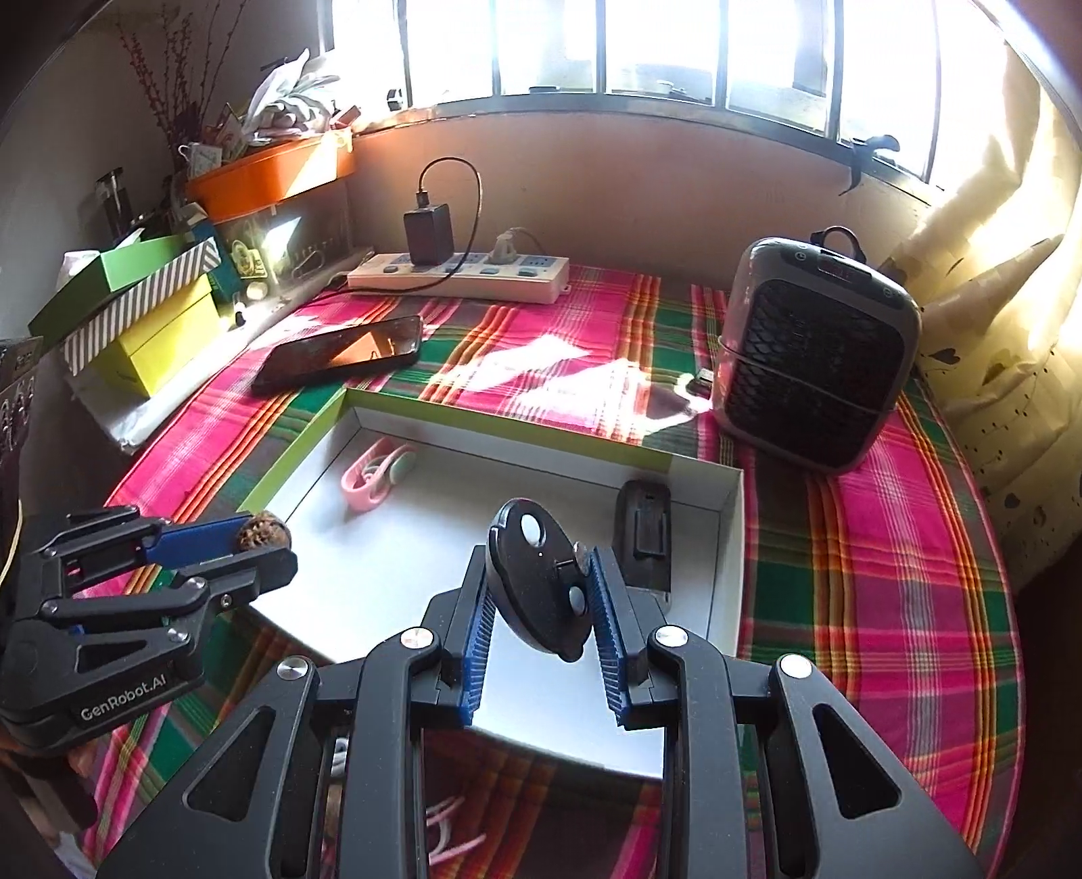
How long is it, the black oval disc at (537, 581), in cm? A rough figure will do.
about 4 cm
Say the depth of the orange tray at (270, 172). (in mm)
about 343 mm
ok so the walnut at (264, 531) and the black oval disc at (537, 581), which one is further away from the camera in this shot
the walnut
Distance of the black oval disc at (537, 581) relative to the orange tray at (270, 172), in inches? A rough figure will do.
about 22 in
